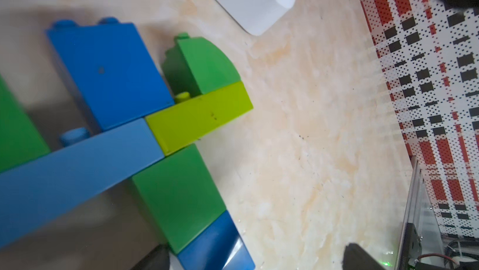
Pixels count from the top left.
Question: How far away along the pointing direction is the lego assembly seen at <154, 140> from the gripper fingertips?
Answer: 1.8 centimetres forward.

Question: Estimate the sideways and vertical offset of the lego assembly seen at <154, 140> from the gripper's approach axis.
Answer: 4.6 centimetres left and 4.9 centimetres up.

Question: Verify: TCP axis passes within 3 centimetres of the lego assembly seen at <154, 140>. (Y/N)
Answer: N

